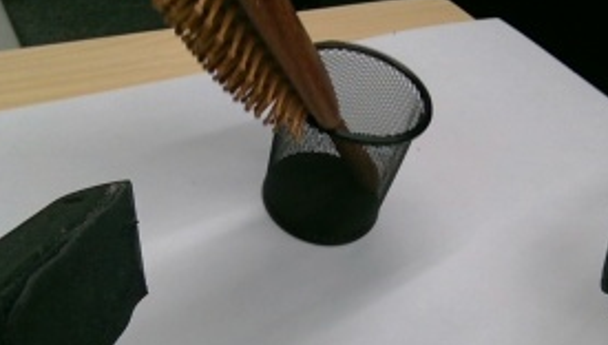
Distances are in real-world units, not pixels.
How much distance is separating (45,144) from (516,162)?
1.209 feet

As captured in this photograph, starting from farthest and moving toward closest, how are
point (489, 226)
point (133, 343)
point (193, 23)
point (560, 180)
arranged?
point (560, 180)
point (489, 226)
point (133, 343)
point (193, 23)

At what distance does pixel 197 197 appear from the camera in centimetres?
32.2

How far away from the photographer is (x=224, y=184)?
334 millimetres

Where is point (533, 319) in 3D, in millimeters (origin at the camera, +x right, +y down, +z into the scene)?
(153, 98, 303)

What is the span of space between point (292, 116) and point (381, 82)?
113mm

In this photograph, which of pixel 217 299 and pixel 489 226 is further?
pixel 489 226

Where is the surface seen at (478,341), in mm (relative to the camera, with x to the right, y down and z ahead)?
(108, 105, 284)

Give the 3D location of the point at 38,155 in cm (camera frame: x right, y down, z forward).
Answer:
(-17.0, -1.0, 32.3)

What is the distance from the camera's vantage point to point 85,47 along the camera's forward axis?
1.451 ft

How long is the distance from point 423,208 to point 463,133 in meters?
0.111

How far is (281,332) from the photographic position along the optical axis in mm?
266

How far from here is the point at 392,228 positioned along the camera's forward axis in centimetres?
33.5

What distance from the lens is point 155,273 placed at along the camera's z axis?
0.279m

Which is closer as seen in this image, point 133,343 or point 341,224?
point 133,343

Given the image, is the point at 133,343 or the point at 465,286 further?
the point at 465,286

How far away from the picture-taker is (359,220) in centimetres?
30.5

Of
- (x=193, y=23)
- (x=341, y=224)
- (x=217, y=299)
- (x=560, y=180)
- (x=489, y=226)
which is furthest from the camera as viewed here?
(x=560, y=180)

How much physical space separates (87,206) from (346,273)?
0.773 feet

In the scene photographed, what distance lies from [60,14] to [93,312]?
171.4cm

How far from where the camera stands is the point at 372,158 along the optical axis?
259mm

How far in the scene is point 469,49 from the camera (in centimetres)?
54.1

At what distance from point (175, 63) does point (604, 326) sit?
40.8 cm
